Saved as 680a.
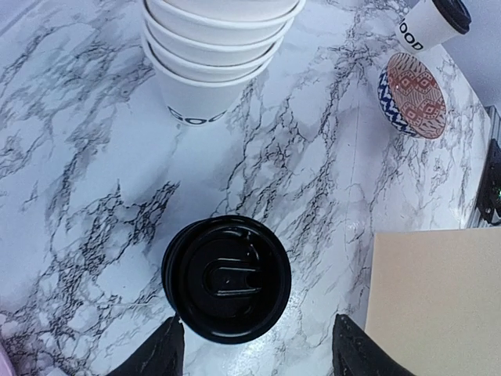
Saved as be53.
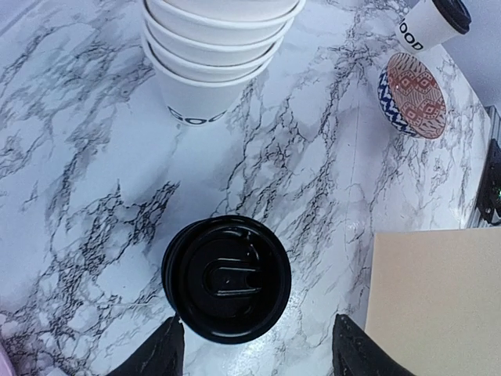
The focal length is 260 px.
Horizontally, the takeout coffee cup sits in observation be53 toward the right.
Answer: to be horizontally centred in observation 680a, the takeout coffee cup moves left.
